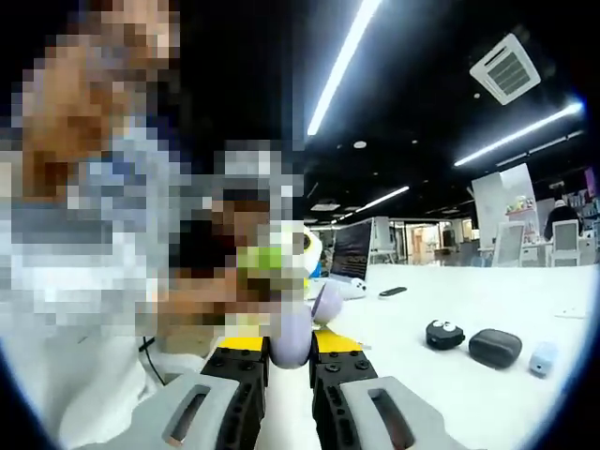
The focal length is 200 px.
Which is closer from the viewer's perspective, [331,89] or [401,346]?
[401,346]

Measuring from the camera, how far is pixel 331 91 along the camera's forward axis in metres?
1.75

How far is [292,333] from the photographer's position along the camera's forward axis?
0.09 m

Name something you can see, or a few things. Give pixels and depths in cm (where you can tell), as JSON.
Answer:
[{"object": "white bench", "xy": [450, 395]}, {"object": "dark case", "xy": [494, 347]}, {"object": "small blue case", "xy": [543, 358]}, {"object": "black googly-eyed pouch", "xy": [442, 335], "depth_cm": 19.4}, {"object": "lilac earbud case", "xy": [292, 332], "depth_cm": 8.6}]

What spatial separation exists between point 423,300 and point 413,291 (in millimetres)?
122

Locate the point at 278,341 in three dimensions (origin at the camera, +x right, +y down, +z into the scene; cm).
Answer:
(-0.6, 5.0, 8.5)

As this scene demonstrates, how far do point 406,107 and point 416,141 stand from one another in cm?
85.4

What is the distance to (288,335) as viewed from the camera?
86 mm

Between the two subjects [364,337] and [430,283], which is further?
[430,283]

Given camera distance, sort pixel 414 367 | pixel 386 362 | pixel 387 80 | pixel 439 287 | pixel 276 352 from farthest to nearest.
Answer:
pixel 387 80
pixel 439 287
pixel 386 362
pixel 414 367
pixel 276 352

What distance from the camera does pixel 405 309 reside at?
401 mm

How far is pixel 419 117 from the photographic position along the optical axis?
1.99 m

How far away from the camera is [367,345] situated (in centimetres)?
26.9

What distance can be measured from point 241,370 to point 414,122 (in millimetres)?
3225

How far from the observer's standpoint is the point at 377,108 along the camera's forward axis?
79.42 inches

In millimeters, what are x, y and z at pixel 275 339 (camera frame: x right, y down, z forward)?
(-8, 49, 86)

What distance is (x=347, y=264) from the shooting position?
797 mm

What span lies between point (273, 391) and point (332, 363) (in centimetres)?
16.4
